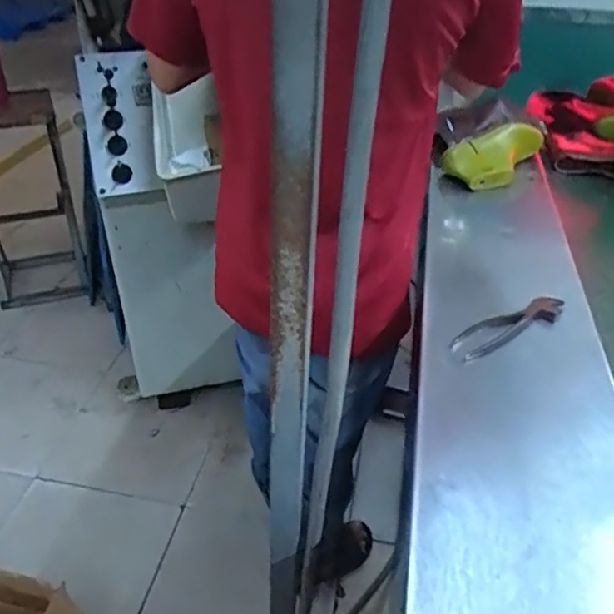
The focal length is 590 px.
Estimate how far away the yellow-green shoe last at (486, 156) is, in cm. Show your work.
Endpoints: (444, 174), (543, 136)
True size ≈ 21.6 cm
Apparent size = √((543 - 444)² + (174 - 136)²) = 106 px
Depth = focal length × true size / apparent size = 590 × 21.6 / 106 = 120.2 cm
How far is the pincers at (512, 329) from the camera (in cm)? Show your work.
Endpoints: (453, 351), (562, 300)
True size ≈ 16.2 cm
Apparent size = √((562 - 453)² + (351 - 300)²) = 120 px
Depth = focal length × true size / apparent size = 590 × 16.2 / 120 = 79.7 cm
